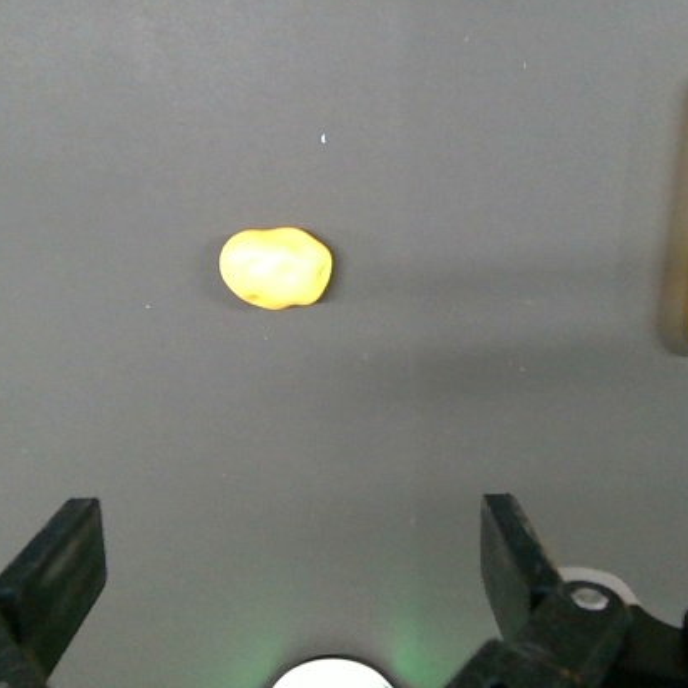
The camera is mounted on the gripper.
> Give the vertical distance between the gripper's pointing direction and the pale yellow potato in the hand-mounted camera view. Answer in a sentence.
I'd say 2.0 inches up.
> Relative to the hand, does the pale yellow potato fall on the left or right? Tell me briefly.
Left for the pale yellow potato.
> Please estimate how far the pale yellow potato lies ahead of the gripper tips along its pointing axis. Tell me briefly.
Something like 14.5 inches.
